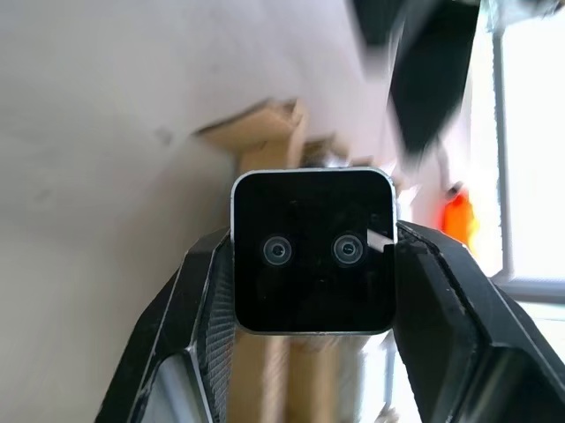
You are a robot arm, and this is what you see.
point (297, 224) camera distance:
88 mm
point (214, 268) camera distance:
75 mm
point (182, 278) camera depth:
71 mm
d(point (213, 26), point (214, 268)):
168 mm
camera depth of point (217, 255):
80 mm
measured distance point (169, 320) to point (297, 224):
40 mm
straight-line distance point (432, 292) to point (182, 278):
48 mm
